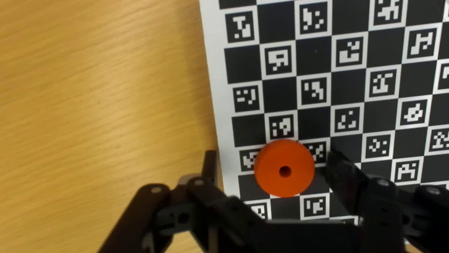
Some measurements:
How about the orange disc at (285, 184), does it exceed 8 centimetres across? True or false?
False.
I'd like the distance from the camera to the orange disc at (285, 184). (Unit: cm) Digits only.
15.9
